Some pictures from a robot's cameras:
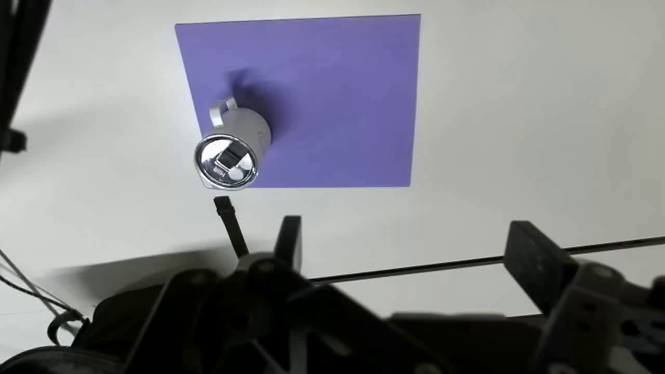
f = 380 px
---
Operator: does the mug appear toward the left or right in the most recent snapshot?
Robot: Left
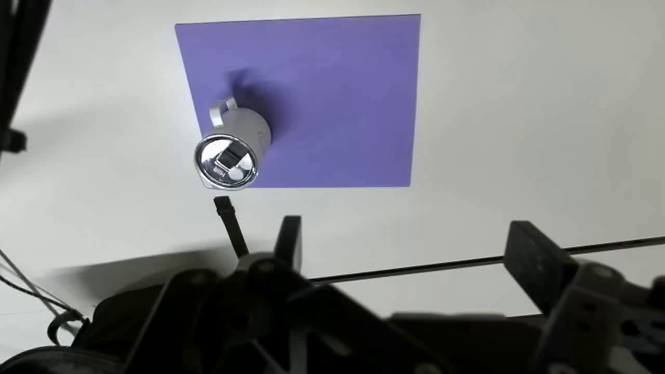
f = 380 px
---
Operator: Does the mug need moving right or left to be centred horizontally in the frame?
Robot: Right
